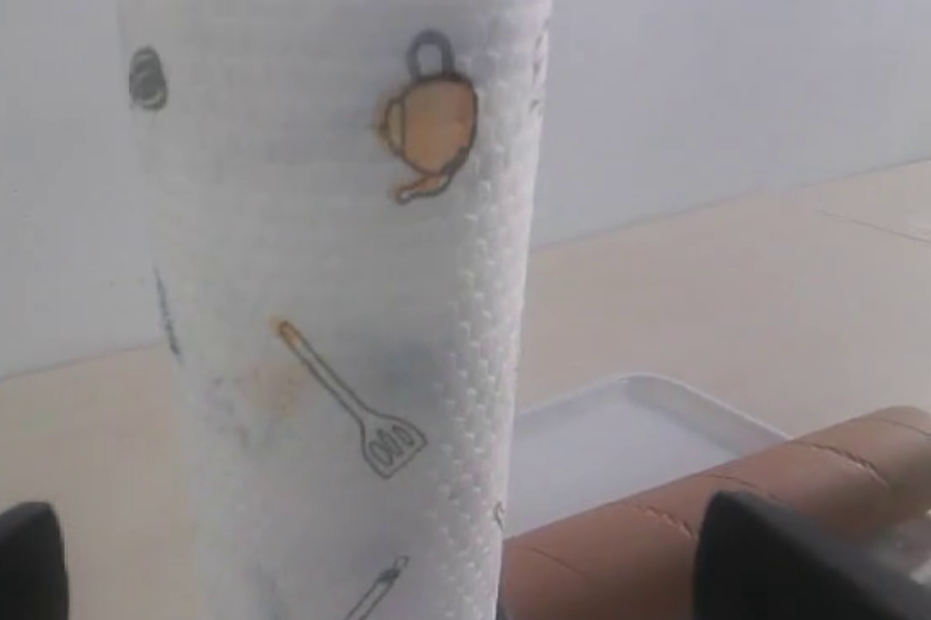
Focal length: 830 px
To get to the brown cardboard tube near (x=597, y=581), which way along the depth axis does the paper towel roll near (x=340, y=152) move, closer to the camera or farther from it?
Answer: Farther
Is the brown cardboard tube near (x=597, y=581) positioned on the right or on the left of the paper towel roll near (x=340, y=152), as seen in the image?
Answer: Right
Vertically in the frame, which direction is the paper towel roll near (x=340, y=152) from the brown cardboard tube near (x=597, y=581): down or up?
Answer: Up
